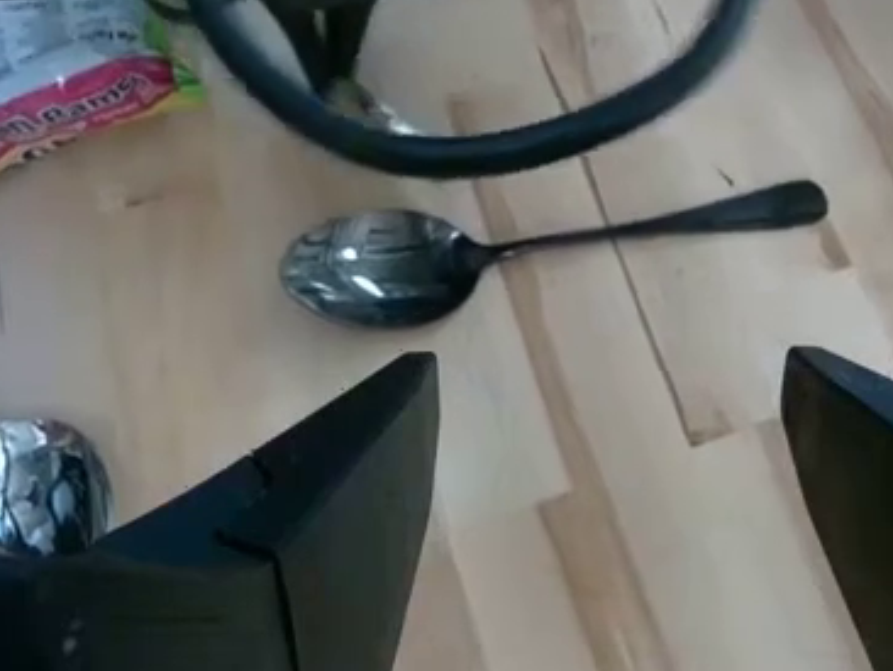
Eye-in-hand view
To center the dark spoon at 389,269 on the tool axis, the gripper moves 2.6 inches left and 1.6 inches down.
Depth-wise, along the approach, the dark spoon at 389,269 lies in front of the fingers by 5.9 inches.
